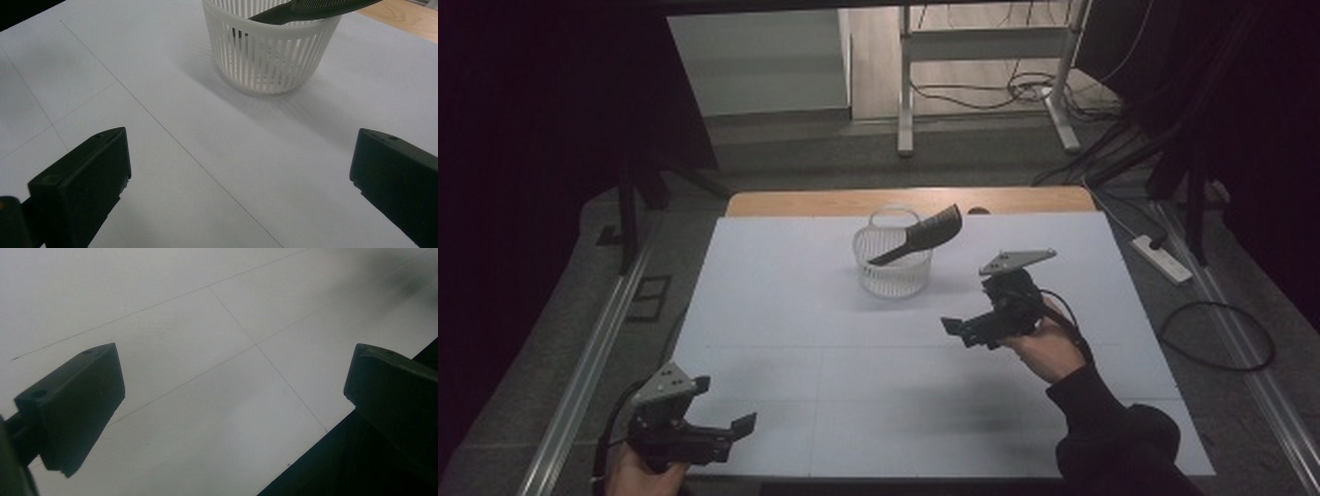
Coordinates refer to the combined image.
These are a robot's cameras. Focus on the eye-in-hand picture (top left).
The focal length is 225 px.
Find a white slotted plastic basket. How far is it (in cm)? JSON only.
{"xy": [271, 55], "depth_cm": 19.8}
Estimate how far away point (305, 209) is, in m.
0.191
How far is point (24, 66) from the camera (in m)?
0.323
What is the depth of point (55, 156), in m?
0.242
